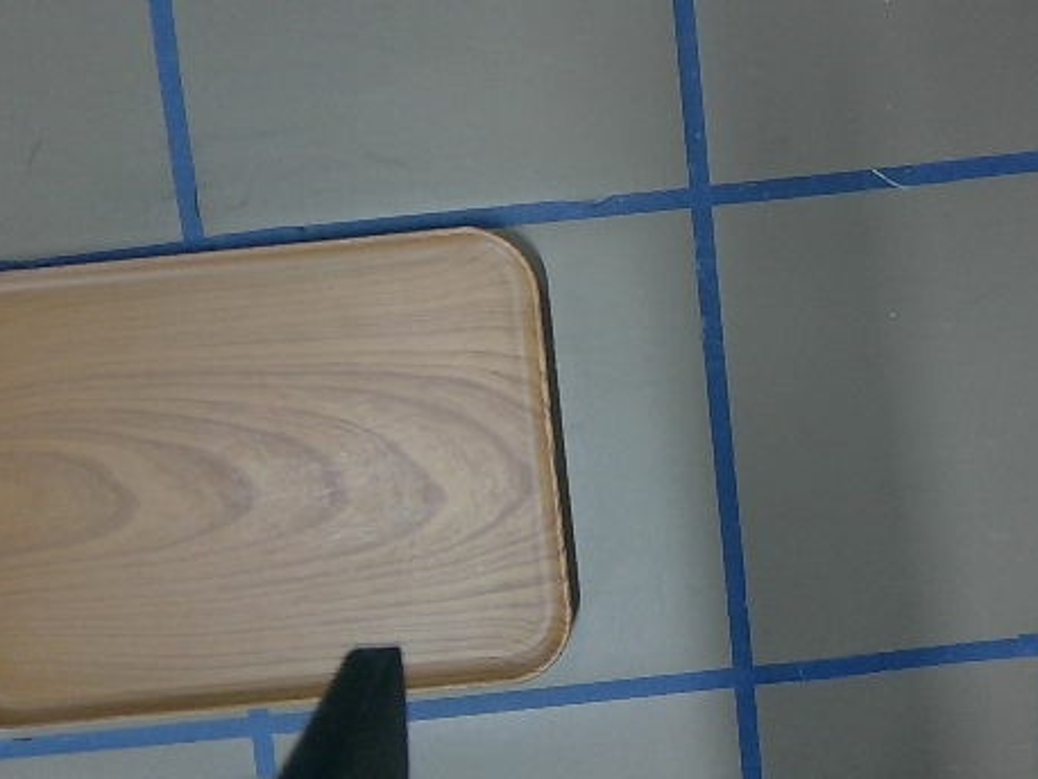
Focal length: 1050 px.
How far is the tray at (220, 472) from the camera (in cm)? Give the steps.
Real size ≈ 22.7 cm
Opposite edges: (215, 251), (257, 704)
Size in the image = √((257 − 215)² + (704 − 251)²) = 455 px
Depth = focal length × real size ÷ size in the image = 1050 × 22.7 ÷ 455 = 52.4 cm
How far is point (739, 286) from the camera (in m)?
0.510
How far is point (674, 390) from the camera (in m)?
0.514
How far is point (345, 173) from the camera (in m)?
0.503
